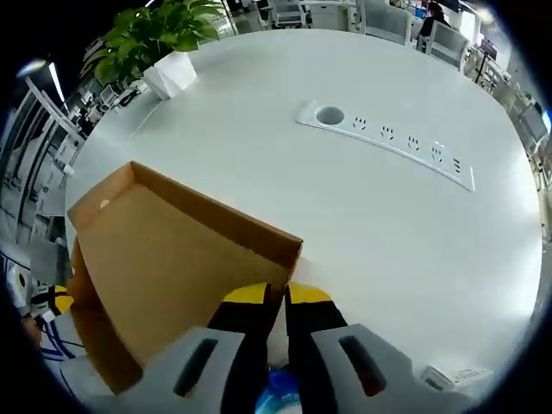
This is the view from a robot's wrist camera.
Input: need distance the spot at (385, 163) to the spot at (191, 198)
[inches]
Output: approx. 9.0 inches
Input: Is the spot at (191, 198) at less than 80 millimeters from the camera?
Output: no
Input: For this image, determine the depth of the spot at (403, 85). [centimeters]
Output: approx. 24.5 centimeters
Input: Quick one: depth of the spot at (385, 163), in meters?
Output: approx. 0.193 meters
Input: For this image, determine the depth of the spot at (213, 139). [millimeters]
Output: approx. 267 millimeters
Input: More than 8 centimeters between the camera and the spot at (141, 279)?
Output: yes
